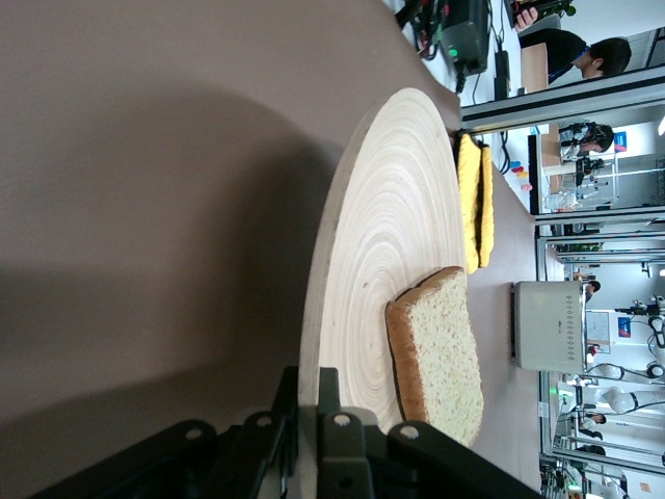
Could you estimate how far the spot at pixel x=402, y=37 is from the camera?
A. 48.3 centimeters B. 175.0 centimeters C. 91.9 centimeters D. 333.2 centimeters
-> A.
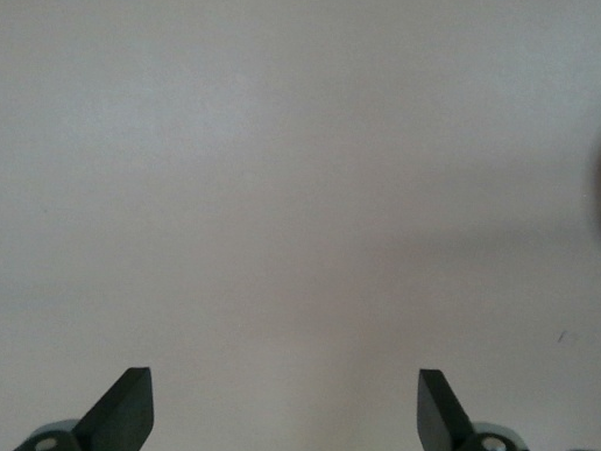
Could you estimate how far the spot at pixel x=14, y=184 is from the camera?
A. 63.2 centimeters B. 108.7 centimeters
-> A.
